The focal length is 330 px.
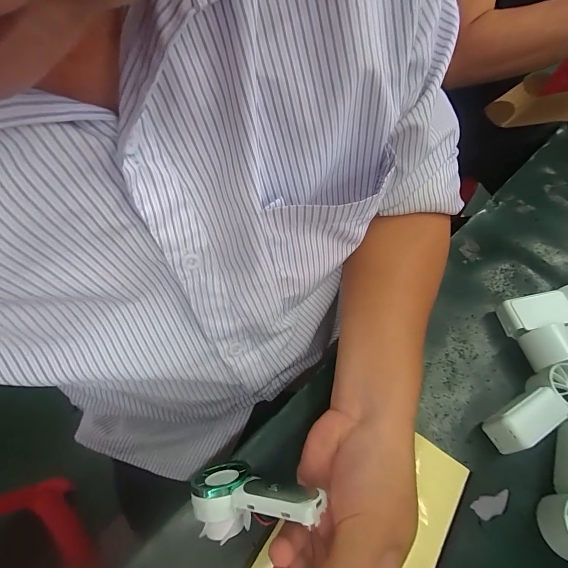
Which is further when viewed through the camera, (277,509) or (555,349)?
(555,349)

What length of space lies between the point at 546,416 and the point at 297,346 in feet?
0.654

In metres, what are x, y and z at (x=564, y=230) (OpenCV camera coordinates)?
(0.347, -0.067, 0.387)

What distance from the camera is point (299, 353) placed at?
30.0cm

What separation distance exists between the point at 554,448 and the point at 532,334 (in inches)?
3.63

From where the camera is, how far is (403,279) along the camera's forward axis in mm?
265

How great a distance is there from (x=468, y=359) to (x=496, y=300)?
7.6cm

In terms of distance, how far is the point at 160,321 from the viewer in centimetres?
23.2

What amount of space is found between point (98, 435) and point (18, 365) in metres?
0.232

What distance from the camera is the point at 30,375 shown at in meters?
0.210

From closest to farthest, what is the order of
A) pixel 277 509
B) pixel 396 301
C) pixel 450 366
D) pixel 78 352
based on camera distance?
1. pixel 277 509
2. pixel 78 352
3. pixel 396 301
4. pixel 450 366

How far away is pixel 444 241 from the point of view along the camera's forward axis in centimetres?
28.6

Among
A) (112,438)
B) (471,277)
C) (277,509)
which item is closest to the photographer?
(277,509)

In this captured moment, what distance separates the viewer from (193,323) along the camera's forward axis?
0.239m

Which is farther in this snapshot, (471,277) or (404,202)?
(471,277)

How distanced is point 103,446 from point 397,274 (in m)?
0.382

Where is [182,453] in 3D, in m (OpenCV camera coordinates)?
(-0.116, 0.193, 0.388)

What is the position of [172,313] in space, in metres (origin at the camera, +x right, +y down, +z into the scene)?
(-0.077, 0.021, 0.233)

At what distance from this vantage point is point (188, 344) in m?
0.242

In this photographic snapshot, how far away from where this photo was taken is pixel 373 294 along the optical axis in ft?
0.866

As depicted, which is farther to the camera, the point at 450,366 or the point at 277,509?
the point at 450,366

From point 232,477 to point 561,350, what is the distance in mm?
280

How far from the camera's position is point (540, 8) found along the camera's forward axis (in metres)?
0.404
